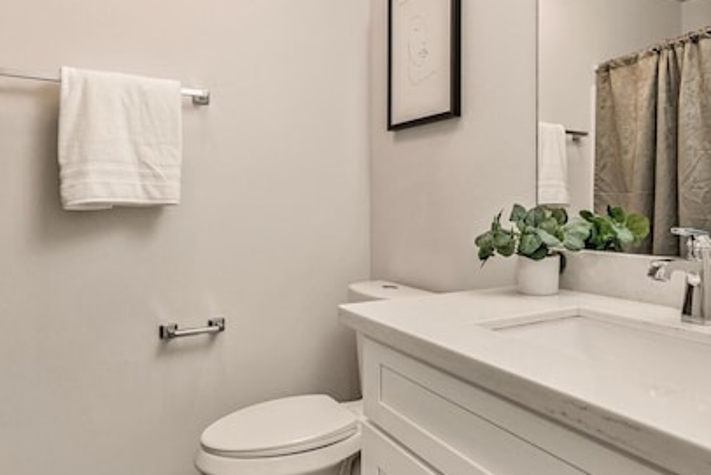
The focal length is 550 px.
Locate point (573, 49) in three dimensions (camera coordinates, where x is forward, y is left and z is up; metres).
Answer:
(1.27, -0.53, 0.46)

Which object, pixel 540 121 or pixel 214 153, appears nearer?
pixel 540 121

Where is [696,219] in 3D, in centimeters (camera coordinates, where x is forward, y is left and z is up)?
(102, -67, 3)

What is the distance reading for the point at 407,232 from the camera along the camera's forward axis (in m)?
1.90

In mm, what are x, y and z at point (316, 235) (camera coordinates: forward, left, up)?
(2039, 134, 11)

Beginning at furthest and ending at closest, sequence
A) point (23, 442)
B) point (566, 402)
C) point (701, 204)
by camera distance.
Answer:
point (23, 442)
point (701, 204)
point (566, 402)

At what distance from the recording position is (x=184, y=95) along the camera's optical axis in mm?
1788

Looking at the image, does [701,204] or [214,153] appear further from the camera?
[214,153]

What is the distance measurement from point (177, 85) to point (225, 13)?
33 cm

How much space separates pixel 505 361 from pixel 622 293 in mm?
600

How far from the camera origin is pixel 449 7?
63.7 inches

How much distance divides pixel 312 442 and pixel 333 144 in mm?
1050

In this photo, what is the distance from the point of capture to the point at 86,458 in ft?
5.78

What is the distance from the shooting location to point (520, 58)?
1408 millimetres

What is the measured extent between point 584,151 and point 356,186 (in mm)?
997

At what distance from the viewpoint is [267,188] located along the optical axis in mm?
1945

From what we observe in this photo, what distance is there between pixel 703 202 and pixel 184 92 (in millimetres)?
1470

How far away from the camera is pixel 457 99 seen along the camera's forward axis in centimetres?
161

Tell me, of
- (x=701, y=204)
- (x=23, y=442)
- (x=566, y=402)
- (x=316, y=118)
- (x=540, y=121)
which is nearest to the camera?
(x=566, y=402)

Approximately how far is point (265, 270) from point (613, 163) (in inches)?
47.4

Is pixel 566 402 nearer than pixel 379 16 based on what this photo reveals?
Yes

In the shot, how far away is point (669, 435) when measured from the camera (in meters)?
0.48

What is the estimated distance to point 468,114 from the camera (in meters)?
1.60
